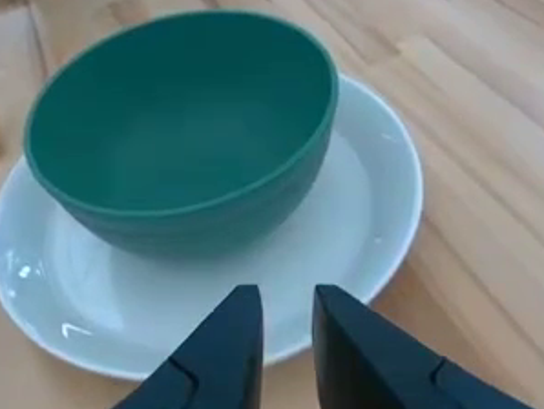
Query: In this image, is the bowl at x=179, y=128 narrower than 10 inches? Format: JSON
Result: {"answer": true}
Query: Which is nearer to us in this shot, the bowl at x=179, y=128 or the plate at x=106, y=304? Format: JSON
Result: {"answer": "plate"}
